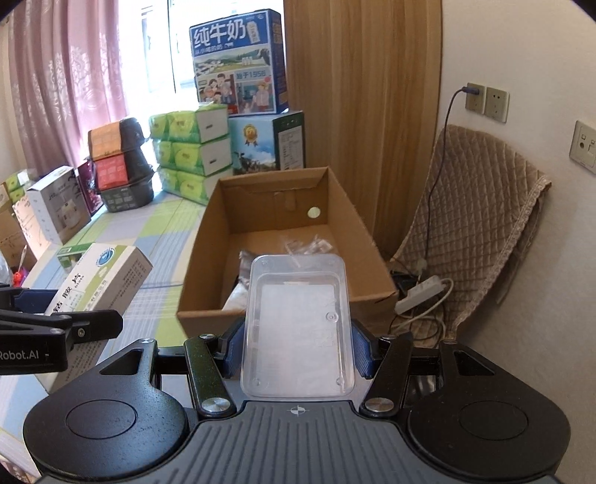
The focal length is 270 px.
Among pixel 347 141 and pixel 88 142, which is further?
pixel 347 141

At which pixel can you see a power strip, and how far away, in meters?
(421, 294), 0.726 meters

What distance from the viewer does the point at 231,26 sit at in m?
0.48

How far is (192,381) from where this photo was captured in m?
0.07

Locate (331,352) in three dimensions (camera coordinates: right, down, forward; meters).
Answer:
(0.015, 0.041, 0.116)

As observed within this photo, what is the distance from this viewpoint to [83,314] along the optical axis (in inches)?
4.96

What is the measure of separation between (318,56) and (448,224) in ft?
2.00

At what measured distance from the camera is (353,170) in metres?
0.87

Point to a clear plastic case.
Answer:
[298, 328]

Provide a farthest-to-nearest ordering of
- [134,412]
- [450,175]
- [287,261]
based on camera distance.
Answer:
1. [450,175]
2. [287,261]
3. [134,412]

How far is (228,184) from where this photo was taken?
50.3 centimetres

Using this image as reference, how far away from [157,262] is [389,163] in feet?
2.50

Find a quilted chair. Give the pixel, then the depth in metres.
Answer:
[477, 231], 0.607 metres

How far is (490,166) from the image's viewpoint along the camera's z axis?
21.18 inches

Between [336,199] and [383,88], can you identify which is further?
[383,88]

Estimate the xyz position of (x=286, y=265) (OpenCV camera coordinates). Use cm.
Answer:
(-0.6, 0.4, 15.0)

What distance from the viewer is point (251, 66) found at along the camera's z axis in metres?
0.55

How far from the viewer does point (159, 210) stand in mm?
693

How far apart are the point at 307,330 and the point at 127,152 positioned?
0.74 meters

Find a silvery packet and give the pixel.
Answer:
(246, 268)

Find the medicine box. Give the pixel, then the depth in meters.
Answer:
(101, 279), 0.157 meters

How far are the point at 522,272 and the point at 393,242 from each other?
1.920ft
